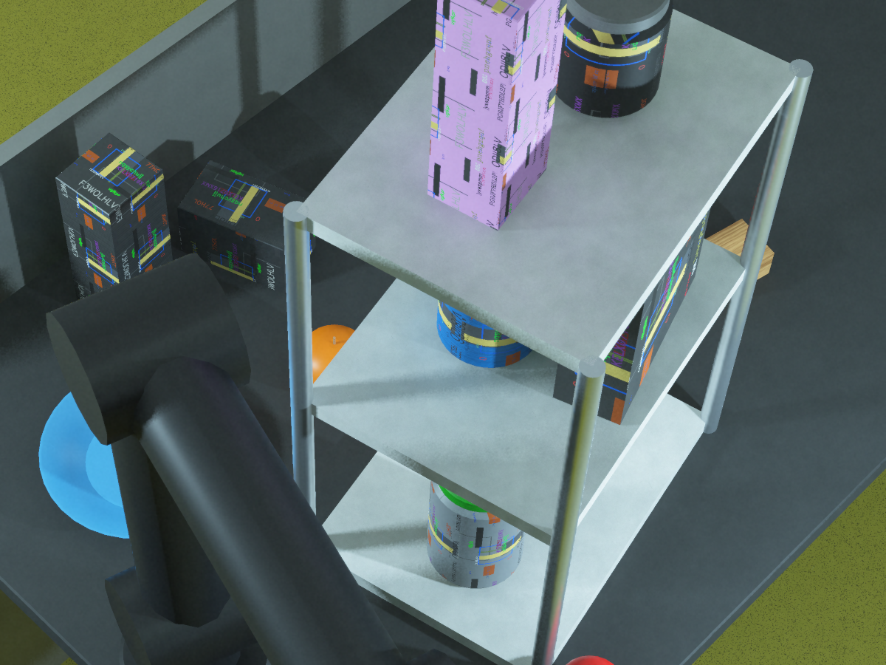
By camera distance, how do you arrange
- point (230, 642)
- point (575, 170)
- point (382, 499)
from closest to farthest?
point (575, 170), point (230, 642), point (382, 499)

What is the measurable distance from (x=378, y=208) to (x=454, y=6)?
0.216 metres

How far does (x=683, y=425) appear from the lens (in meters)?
2.089

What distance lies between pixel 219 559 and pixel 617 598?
621 millimetres

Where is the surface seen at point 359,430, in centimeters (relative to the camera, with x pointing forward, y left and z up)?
(177.4, 6.9, -8.1)

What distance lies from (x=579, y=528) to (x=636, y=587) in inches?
3.00

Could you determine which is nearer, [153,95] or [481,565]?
[481,565]

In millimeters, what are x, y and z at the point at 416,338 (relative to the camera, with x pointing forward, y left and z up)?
(1828, 23, -5)

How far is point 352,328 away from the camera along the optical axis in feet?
7.084

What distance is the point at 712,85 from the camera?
1.664 m

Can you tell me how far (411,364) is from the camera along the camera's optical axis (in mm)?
1812

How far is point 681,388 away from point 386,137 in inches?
24.26

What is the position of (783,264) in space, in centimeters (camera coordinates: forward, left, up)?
(222.5, -35.2, 7.1)

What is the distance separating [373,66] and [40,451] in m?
0.599

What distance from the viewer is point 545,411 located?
1790 mm

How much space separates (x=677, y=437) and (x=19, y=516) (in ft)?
2.072

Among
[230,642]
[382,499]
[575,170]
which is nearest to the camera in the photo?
[575,170]

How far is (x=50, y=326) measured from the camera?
154.3 centimetres

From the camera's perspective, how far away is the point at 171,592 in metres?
1.750

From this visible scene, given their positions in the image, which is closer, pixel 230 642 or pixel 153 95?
pixel 230 642

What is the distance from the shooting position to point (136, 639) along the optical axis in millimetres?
1809

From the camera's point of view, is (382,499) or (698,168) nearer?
(698,168)

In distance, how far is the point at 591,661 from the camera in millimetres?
1900
